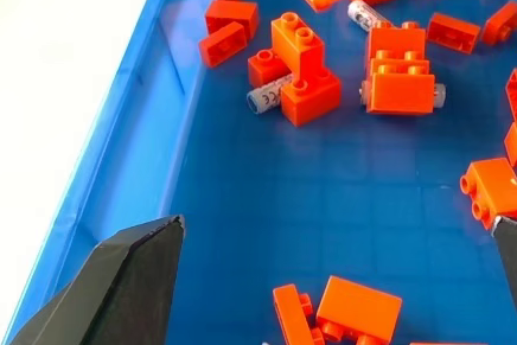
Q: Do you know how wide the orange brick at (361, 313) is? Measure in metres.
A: 0.02
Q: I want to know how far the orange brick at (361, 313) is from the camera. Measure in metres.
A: 0.18
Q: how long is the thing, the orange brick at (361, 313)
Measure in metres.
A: 0.03
